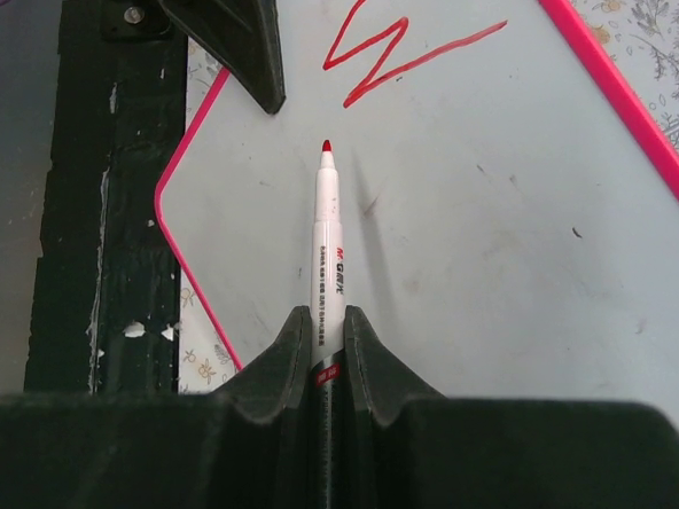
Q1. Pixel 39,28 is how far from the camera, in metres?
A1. approx. 0.438m

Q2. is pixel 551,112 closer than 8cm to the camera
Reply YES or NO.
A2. NO

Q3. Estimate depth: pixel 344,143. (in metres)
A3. approx. 0.201m

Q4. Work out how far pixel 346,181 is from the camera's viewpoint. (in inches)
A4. approx. 8.1in

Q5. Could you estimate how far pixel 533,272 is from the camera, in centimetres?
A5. approx. 16.1cm

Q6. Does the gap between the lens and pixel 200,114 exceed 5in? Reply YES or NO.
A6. YES

